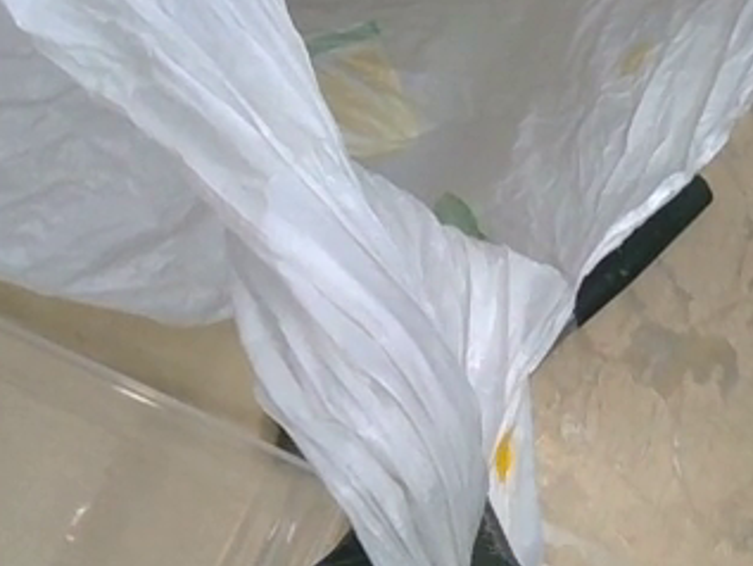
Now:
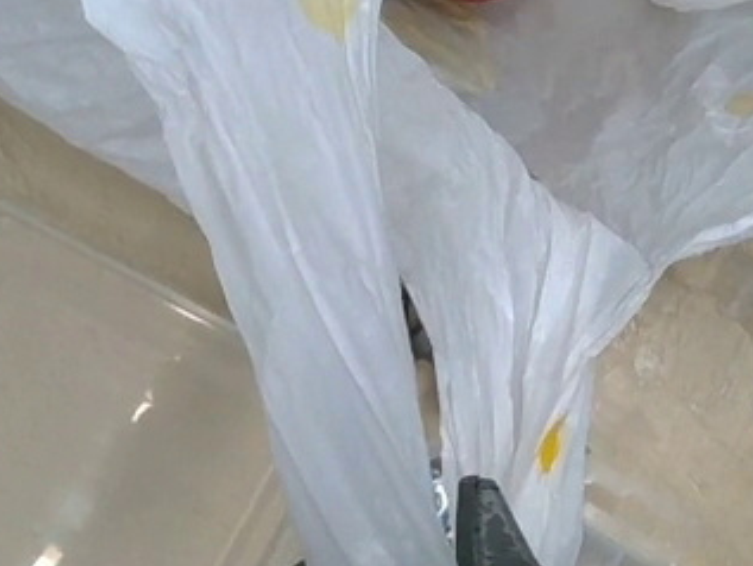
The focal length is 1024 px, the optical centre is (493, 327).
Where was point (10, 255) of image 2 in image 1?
out of view
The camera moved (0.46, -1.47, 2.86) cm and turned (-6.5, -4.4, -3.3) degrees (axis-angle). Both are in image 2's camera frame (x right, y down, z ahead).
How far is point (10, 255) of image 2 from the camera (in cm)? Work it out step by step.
In image 1: out of view, so can't triangulate
Estimated depth ≈ 29.2 cm
